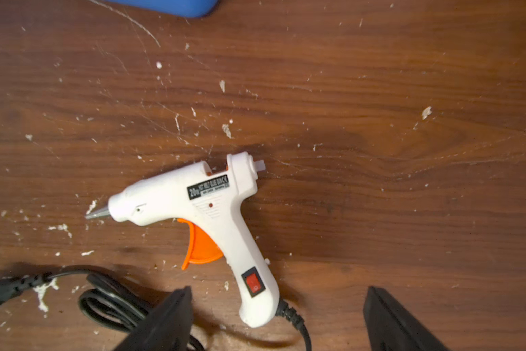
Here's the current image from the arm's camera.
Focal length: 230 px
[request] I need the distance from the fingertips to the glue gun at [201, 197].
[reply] 9.1 cm
